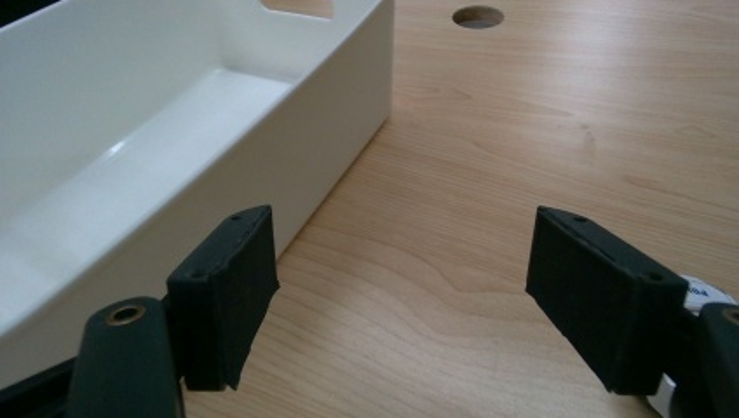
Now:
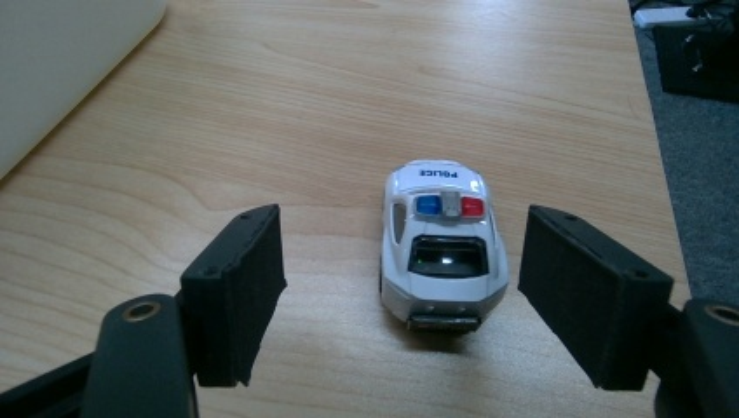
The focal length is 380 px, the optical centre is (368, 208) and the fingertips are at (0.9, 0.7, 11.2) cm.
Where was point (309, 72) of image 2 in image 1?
[521, 172]
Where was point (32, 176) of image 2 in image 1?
[308, 242]
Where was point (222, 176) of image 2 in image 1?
[463, 261]
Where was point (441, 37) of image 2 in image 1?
[642, 149]
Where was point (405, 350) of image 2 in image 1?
out of view
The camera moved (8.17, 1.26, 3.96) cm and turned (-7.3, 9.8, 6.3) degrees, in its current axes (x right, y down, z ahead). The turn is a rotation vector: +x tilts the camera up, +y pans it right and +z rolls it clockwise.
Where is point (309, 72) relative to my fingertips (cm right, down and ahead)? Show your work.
Match in image 1: (521, 172)
Lens distortion: small
Without the rotation = (521, 172) rotated by (7.3, -9.8, -6.3) degrees = (445, 113)
Disparity in x = 445 - 309 = 136 px
Pixels from centre = 445 - 368 = 77 px
Depth = (focal length * move right - pixels from centre * move ahead) / disparity = (380 * 8.17 - 77 * 3.96) / 136 = (3104.6 - 304.92) / 136 = 2799.68 / 136 = 20.6 cm
Right of the camera = (x - centre x) * depth / focal length = (309 - 368) * 20.6 / 380 = -3.2 cm
Down from the camera = (y - centre y) * depth / focal length = (72 - 208) * 20.6 / 380 = -7.4 cm
From the fingertips = (right, down, depth) - fingertips = (-3.2, -7.4, 20.6) - (0.9, 0.7, 11.2) = (-4.1, -8.1, 9.4) cm
Would the fingertips close on that exact spot? no
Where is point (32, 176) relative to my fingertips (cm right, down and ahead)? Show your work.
Match in image 1: (308, 242)
Lens distortion: small
Without the rotation = (308, 242) rotated by (7.3, -9.8, -6.3) degrees = (241, 204)
Disparity in x = 241 - 32 = 209 px
Pixels from centre = 241 - 368 = -127 px
Depth = (focal length * move right - pixels from centre * move ahead) / disparity = (380 * 8.17 - (-127) * 3.96) / 209 = (3104.6 - (-502.92)) / 209 = 3607.52 / 209 = 17.3 cm
Right of the camera ≈ -15.5 cm
Down from the camera ≈ -1.5 cm
From the fingertips = (right, down, depth) - fingertips = (-15.5, -1.5, 17.3) - (0.9, 0.7, 11.2) = (-16.4, -2.2, 6.1) cm
Would the fingertips close on that exact spot? no
